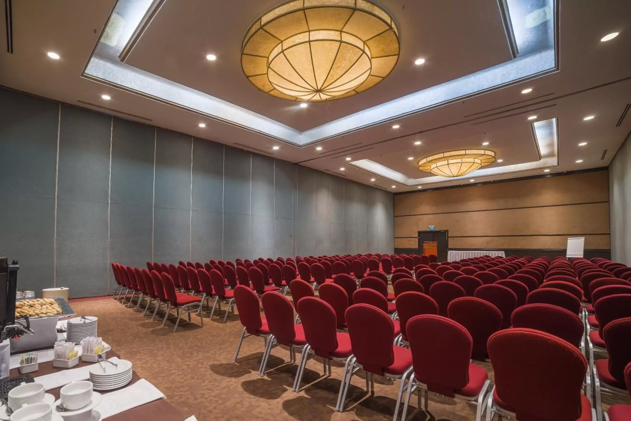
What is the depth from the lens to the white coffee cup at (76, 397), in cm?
114.8
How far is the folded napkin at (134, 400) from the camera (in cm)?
136.9
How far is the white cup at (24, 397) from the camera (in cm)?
111.6
